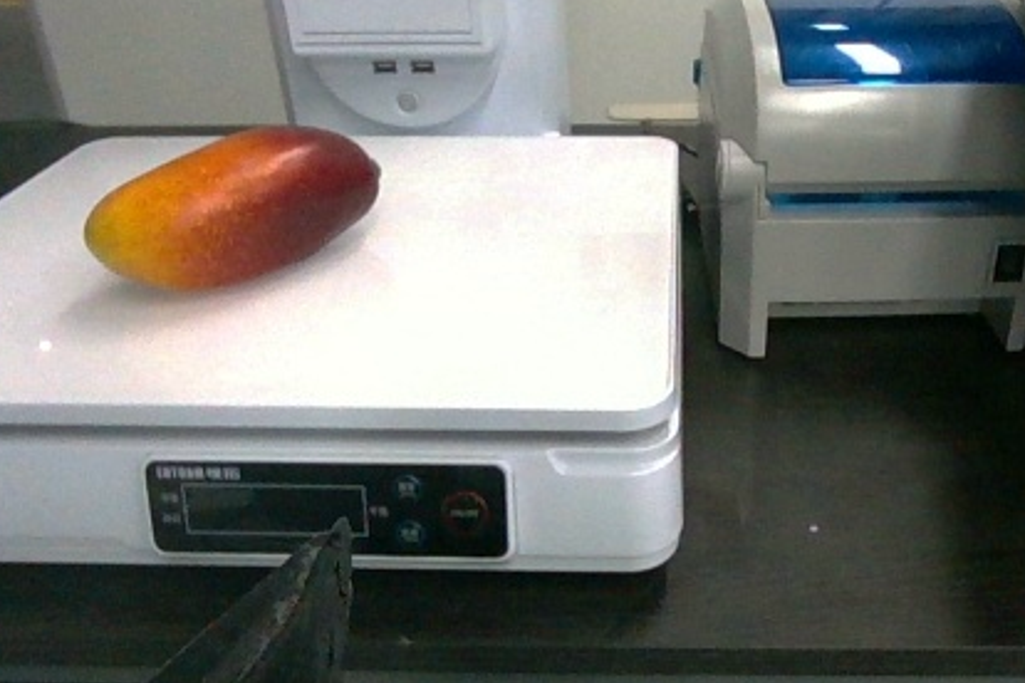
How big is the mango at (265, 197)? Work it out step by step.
True span ≈ 11.5 cm
Edge pixels: (102, 263), (368, 156)
Span in pixels = √((368 - 102)² + (263 - 156)²) = 287 px
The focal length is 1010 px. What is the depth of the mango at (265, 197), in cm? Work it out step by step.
Distance from the camera = focal length · true span / span in pixels = 1010 · 11.5 / 287 = 40.5 cm
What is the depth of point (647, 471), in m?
0.363
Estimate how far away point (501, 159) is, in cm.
56.0
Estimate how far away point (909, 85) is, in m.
0.476
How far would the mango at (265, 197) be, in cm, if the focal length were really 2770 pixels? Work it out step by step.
Distance from the camera = focal length · true span / span in pixels = 2770 · 11.5 / 287 = 111.0 cm
